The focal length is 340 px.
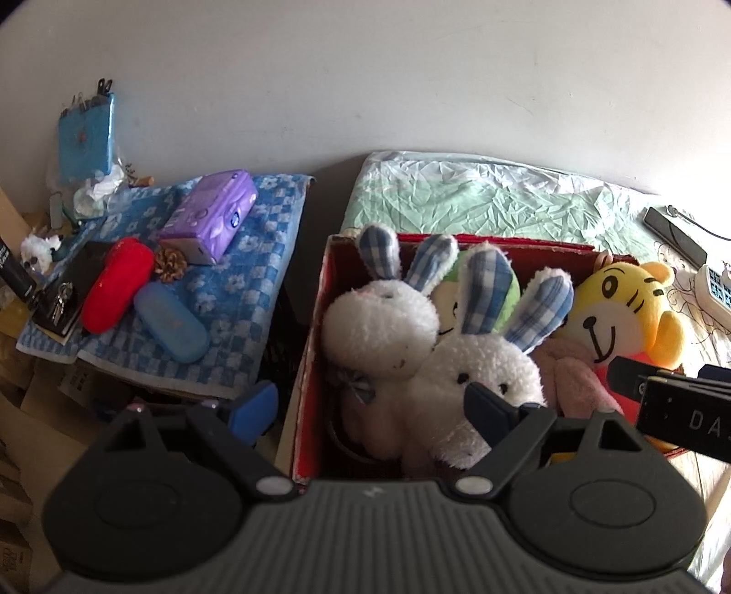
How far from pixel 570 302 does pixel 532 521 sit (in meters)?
0.153

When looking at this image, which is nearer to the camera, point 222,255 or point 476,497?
point 476,497

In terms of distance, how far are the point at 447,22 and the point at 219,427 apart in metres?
0.577

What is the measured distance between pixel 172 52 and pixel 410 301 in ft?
2.160

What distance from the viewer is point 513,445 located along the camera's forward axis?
74mm

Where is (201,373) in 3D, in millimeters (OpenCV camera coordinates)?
(-202, 80, 349)

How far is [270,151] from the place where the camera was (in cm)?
60.9

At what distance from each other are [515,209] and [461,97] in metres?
0.215

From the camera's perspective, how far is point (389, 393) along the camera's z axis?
20.8 cm

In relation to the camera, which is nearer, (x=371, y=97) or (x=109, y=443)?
(x=109, y=443)

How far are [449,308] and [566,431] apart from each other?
0.155 m

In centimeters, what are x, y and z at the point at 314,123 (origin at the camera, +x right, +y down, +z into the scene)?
(-11.6, -33.4, 55.8)

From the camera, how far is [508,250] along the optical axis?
0.860 ft

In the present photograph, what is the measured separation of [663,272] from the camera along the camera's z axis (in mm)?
206

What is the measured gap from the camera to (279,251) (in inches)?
18.09

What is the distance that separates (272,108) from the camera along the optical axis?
0.534 meters

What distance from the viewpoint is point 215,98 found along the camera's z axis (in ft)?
1.684

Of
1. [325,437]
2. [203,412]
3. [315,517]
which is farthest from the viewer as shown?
[325,437]

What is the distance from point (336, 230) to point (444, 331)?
0.581m

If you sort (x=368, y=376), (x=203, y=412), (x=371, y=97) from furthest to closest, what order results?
(x=371, y=97)
(x=368, y=376)
(x=203, y=412)

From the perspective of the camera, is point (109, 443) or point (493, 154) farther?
point (493, 154)

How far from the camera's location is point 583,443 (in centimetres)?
7.0

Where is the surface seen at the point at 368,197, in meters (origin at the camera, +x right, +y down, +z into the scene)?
(-0.013, -0.163, 0.503)
